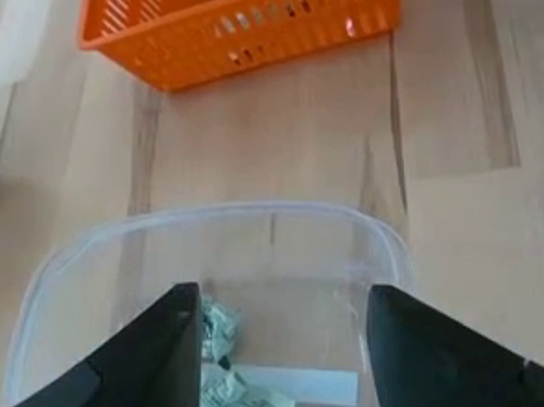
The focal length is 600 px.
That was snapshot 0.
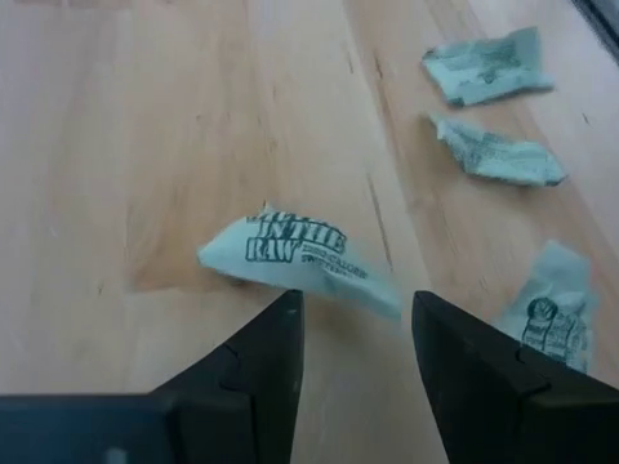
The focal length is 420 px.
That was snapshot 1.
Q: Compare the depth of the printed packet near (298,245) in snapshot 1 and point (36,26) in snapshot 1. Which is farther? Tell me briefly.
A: Probably point (36,26) in snapshot 1.
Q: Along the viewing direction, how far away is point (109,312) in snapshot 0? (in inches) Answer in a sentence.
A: It's 10.4 inches away.
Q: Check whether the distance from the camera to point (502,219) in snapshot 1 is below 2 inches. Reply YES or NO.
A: NO
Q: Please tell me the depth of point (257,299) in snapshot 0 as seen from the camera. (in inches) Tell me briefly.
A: Looks like 9.6 inches.
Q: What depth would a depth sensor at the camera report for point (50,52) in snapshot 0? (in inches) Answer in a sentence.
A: The camera is 14.5 inches from point (50,52) in snapshot 0.
